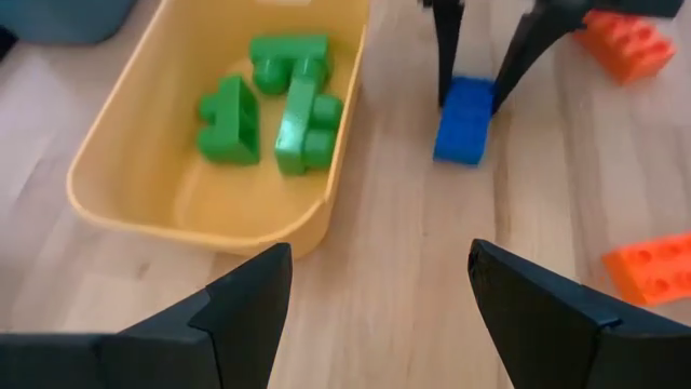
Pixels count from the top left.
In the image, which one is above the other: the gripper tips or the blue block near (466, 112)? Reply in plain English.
The blue block near (466, 112) appears above the gripper tips in the image.

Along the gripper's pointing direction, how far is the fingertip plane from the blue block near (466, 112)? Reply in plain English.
158mm from the fingertips.

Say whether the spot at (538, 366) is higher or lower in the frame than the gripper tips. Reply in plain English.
In the frame, the spot at (538, 366) appears lower than the gripper tips.

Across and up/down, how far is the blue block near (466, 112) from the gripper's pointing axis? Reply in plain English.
It's 74mm right and 27mm up.

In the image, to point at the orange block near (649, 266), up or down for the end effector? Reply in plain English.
Nudge it down.

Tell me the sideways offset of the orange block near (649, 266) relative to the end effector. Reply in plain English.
161mm right, roughly.

